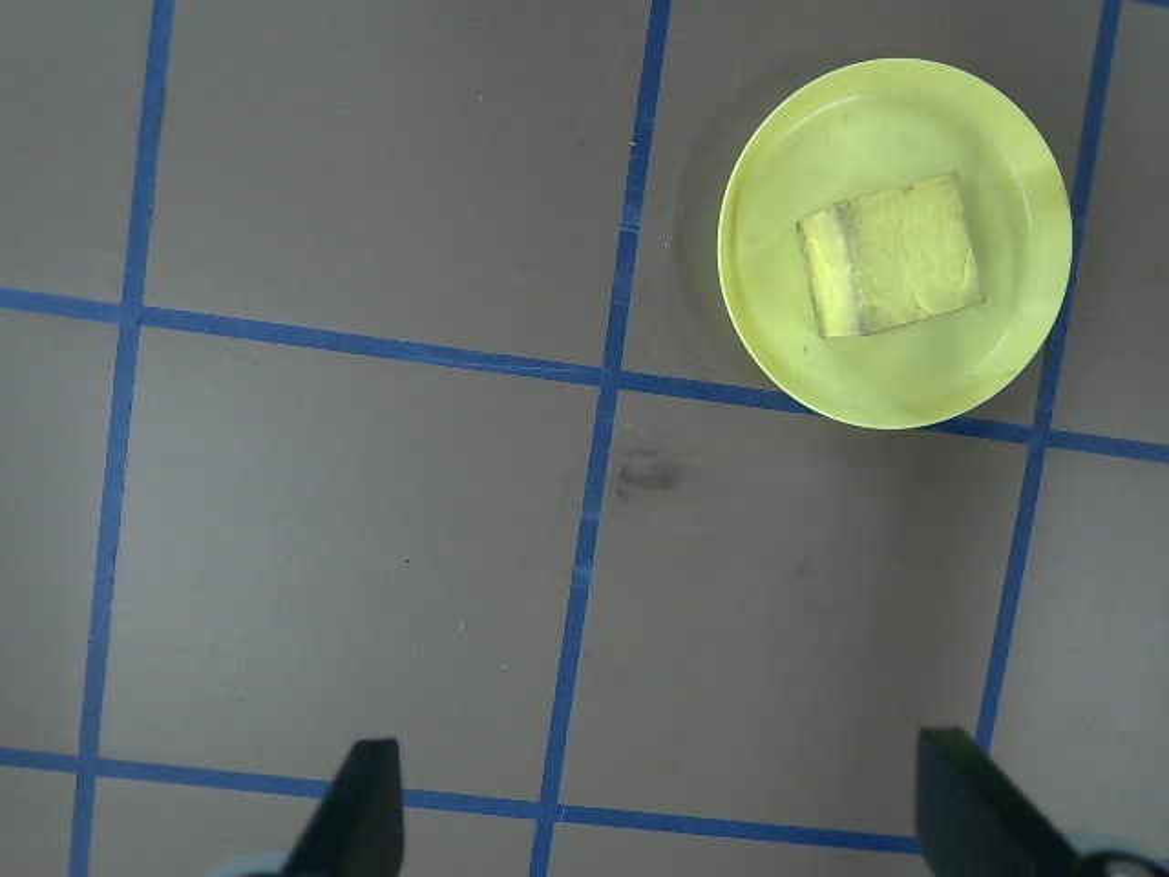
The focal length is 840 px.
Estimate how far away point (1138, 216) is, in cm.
45.0
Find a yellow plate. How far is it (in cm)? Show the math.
Pixel: (886, 123)
Endpoints: (766, 371), (1024, 113)
Span in pixels = √((1024 − 766)² + (371 − 113)²) = 365 px
Real span ≈ 18.2 cm
Depth = focal length × real span ÷ span in pixels = 840 × 18.2 ÷ 365 = 41.9 cm
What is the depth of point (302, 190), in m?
0.42
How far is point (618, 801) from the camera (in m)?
0.46
